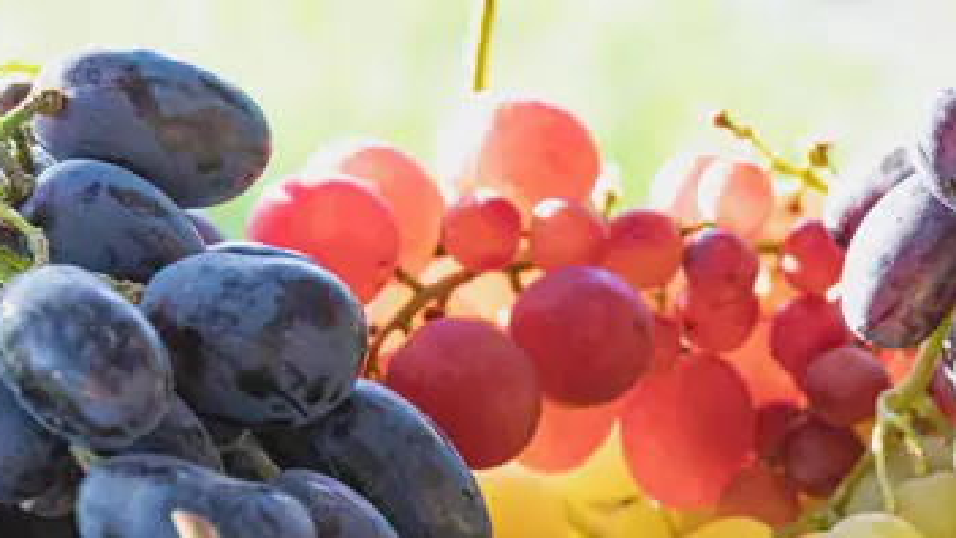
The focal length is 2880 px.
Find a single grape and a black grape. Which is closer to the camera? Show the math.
Single grape: pixel (156, 123), depth ≈ 35.3 cm
Black grape: pixel (221, 501), depth ≈ 30.9 cm
Depths: 30.9 < 35.3
Answer: black grape
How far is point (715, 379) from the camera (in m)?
0.442
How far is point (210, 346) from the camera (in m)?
0.325
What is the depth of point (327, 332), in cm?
33.1
